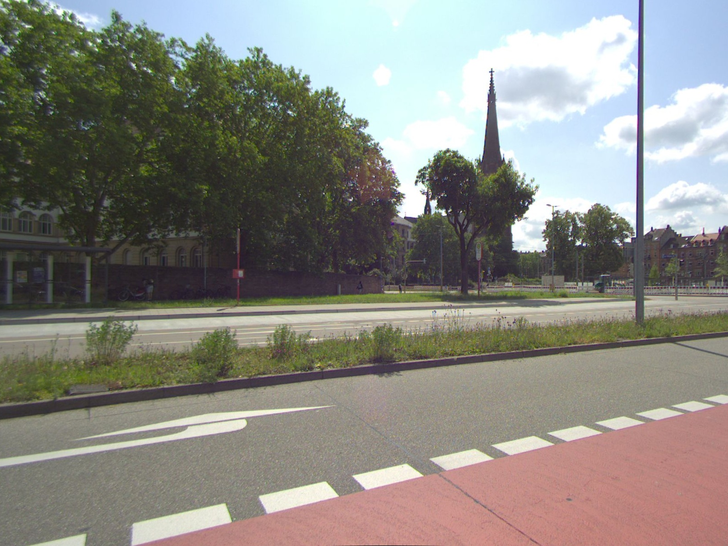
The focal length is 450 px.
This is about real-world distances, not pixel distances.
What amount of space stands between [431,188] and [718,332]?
79.7 ft

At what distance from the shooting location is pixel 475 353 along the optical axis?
7.77m

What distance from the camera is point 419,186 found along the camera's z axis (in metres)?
34.5

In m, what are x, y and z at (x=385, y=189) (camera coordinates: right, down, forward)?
(2.26, -8.25, 46.32)

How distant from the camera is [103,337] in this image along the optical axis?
6.72 m

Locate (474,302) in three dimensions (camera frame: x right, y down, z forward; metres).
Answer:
(6.15, 1.56, 24.63)

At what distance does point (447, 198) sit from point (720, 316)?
71.0 ft

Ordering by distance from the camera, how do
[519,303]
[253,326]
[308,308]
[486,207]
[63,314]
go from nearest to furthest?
[253,326] → [63,314] → [308,308] → [519,303] → [486,207]

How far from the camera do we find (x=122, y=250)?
56.1 meters

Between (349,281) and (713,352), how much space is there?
4403cm

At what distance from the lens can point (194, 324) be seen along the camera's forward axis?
1537cm

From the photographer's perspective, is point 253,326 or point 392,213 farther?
point 392,213

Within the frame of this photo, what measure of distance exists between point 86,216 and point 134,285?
16.1 ft

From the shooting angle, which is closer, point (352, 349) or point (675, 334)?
point (352, 349)

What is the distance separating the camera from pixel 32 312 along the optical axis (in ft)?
55.6

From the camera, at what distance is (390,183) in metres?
46.4

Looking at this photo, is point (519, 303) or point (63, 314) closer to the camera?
point (63, 314)

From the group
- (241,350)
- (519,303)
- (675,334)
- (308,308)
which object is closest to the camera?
(241,350)

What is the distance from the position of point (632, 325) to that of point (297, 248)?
3507 centimetres

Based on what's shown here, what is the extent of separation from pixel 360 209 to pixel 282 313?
25527mm

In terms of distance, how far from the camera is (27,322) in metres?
15.5

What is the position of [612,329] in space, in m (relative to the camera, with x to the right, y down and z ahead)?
(5.92, 1.30, 10.34)

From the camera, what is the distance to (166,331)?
12749mm
